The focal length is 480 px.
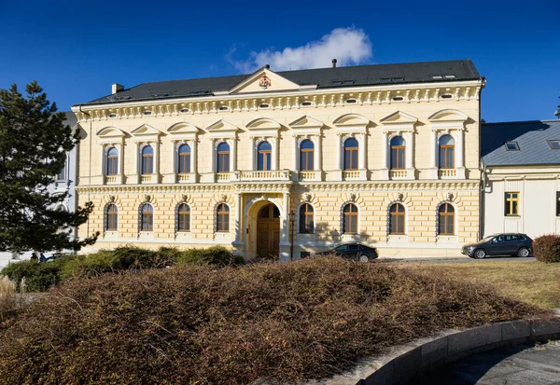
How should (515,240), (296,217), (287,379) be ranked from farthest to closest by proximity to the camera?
1. (296,217)
2. (515,240)
3. (287,379)

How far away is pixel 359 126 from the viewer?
31922 millimetres

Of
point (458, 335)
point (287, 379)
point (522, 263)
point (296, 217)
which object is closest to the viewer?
point (287, 379)

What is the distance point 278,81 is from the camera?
33281 millimetres

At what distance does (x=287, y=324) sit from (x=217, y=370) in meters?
1.31

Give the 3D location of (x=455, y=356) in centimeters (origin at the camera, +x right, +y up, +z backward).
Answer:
(262, -245, -720)

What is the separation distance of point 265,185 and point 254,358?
2721cm

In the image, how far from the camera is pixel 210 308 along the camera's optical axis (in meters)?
6.18

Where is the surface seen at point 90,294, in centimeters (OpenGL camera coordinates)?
(-245, -131, -623)

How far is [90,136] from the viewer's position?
37656 mm

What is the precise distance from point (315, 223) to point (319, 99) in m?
8.35

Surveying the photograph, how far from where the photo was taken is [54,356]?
17.0 ft

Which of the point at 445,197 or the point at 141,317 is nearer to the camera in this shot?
the point at 141,317

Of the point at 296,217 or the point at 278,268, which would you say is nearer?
the point at 278,268

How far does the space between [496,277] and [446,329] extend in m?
8.91

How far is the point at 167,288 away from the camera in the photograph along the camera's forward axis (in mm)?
6383

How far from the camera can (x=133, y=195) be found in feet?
119

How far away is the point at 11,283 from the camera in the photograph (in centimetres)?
941

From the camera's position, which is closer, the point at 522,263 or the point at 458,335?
the point at 458,335

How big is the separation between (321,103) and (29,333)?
2872cm

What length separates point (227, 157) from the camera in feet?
114

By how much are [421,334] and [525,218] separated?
2636 cm

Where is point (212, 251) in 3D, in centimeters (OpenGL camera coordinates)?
(-278, -241, -1981)
